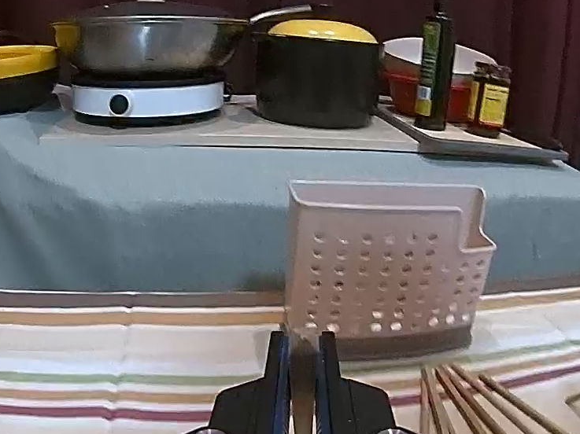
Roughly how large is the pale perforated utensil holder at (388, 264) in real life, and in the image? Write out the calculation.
Physical span ≈ 15.5 cm
Edges: (388, 354), (392, 183)
Span in pixels = √((392 - 388)² + (354 - 183)²) = 171 px
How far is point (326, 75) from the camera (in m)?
0.725
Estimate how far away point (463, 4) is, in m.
1.059
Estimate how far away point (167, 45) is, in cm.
62.0
